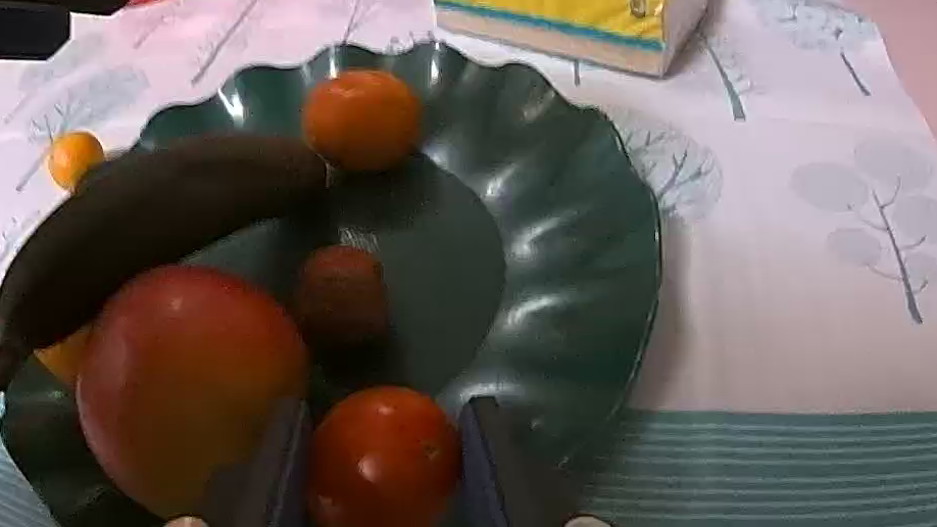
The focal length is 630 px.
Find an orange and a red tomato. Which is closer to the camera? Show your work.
Orange: pixel (360, 117), depth ≈ 23.5 cm
Red tomato: pixel (383, 465), depth ≈ 11.0 cm
Compare the depths: 11.0 < 23.5
Closer: red tomato
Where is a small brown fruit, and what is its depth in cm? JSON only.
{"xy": [342, 294], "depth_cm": 18.2}
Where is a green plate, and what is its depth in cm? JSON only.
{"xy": [570, 212], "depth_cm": 20.8}
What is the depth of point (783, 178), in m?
0.215
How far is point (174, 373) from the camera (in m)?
0.131
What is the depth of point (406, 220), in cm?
23.2
